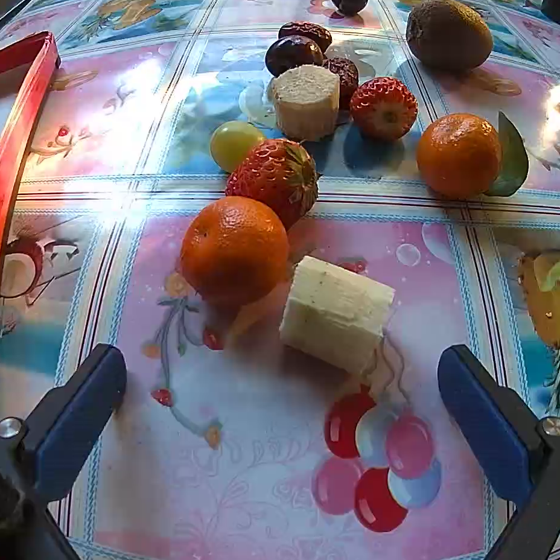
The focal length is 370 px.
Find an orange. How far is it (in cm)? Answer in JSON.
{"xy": [233, 255], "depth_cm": 10.2}
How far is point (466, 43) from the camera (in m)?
0.181
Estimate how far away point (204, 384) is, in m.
0.106
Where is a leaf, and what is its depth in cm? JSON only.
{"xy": [512, 174], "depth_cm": 13.1}
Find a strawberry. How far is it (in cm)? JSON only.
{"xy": [277, 171], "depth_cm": 11.7}
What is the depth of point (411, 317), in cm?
11.8
